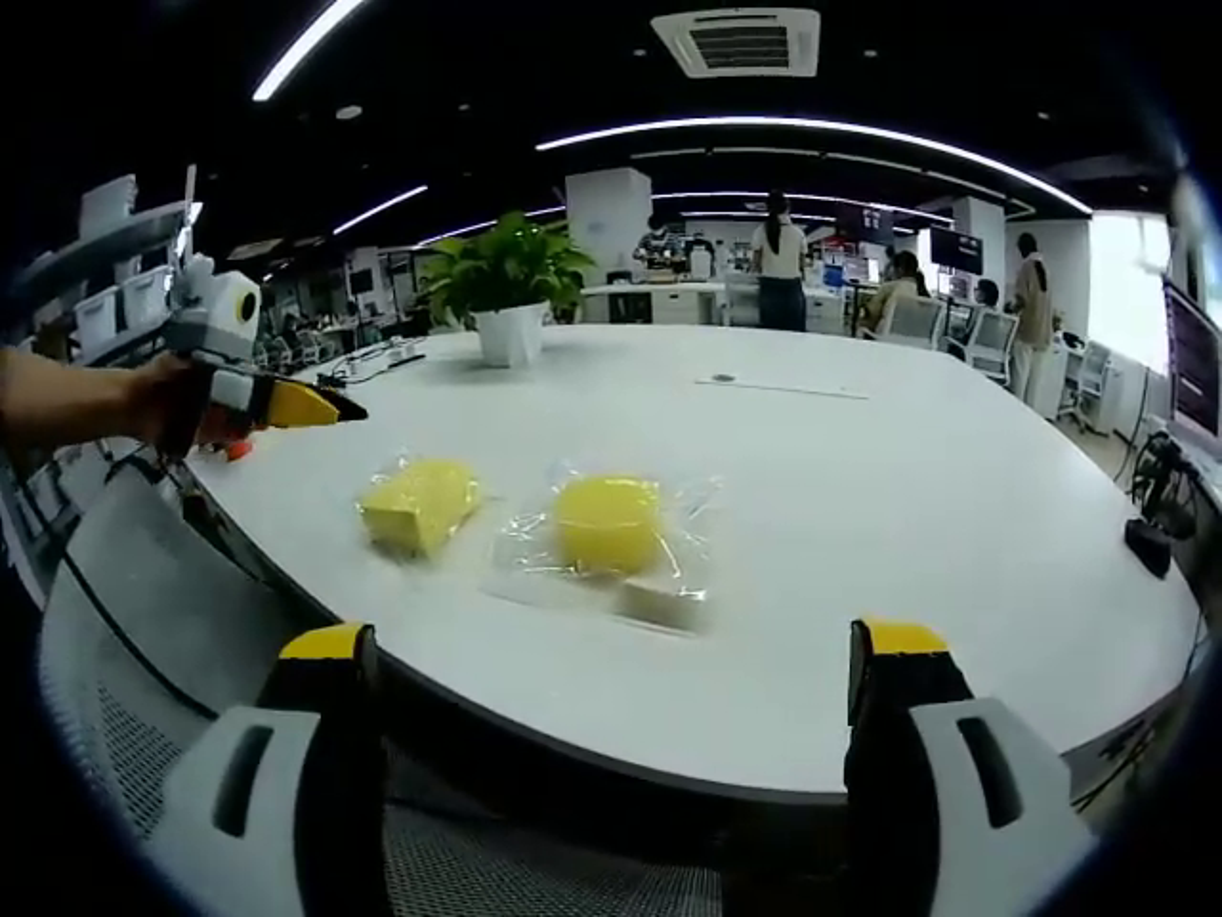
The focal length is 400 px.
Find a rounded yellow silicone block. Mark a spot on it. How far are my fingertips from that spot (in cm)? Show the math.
Where the fingertips would meet: at (647, 613), depth ≈ 12.8 cm
Rounded yellow silicone block: at (608, 520), depth ≈ 25.6 cm
Ahead = object depth − fingertip depth = 25.6 − 12.8 = 12.8 cm
Right of the fingertips ≈ -1.5 cm
Down from the fingertips ≈ -1.0 cm
Total distance = √(ahead² + right² + down²) = √(12.8² + (-1.5)² + (-1.0)²) = 12.9 cm
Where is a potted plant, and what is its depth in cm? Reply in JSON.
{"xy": [499, 277], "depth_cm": 72.2}
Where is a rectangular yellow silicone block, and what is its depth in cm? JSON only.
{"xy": [413, 511], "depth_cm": 27.2}
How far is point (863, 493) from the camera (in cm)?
32.1
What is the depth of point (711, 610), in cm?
22.9
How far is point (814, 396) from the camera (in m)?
0.558
